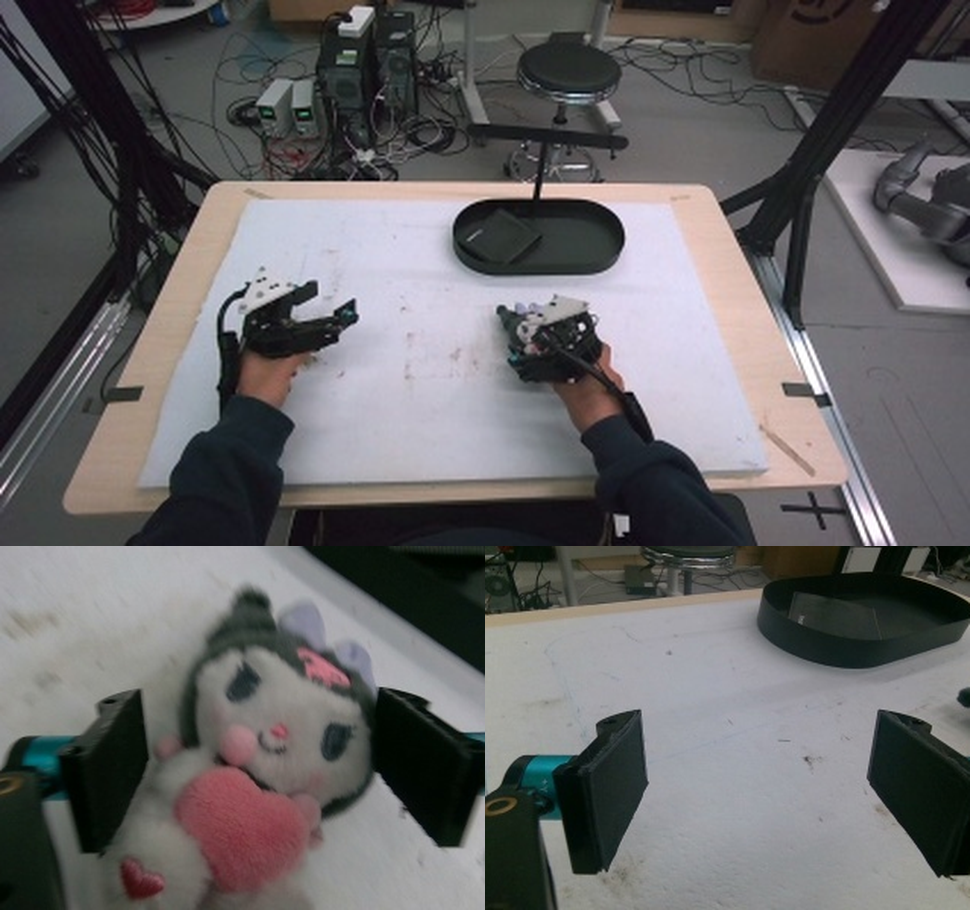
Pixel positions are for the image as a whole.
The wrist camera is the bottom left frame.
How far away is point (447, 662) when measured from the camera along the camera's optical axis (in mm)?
187

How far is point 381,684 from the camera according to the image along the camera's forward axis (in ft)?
0.550

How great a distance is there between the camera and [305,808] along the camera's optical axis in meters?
0.077

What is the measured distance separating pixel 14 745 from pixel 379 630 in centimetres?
18.0

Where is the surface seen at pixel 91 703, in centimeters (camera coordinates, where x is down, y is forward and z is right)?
(-1.0, 12.7, -6.0)

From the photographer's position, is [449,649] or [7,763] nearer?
[7,763]

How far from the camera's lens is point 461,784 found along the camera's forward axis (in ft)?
0.249

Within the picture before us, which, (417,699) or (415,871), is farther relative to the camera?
(415,871)

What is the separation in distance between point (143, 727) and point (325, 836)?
0.259 feet

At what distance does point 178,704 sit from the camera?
0.136 metres

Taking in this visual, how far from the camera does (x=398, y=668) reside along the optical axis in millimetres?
176

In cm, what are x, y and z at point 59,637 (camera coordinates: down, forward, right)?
(-3.8, 13.7, -7.8)

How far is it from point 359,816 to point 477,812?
5.9cm

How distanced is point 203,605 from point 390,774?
11.6cm

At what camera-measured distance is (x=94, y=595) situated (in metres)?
0.150

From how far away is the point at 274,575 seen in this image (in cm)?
18.5

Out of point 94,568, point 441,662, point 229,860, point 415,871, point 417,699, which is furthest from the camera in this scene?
point 441,662
